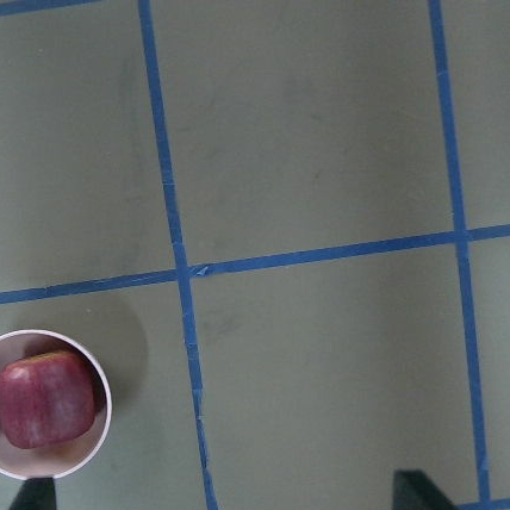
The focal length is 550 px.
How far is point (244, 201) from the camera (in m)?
0.462
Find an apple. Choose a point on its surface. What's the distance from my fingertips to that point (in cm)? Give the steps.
Where the fingertips would meet: at (221, 487), depth ≈ 16.0 cm
Apple: at (47, 399), depth ≈ 41.4 cm
Forward = object depth - fingertip depth = 41.4 - 16.0 = 25.4 cm
Right of the fingertips ≈ -11.1 cm
Down from the fingertips ≈ 2.6 cm
Distance = √(forward² + right² + down²) = √(25.4² + (-11.1)² + 2.6²) = 27.8 cm
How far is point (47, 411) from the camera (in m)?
0.414
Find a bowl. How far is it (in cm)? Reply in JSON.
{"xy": [60, 459], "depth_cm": 44.3}
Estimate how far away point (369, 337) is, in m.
0.468
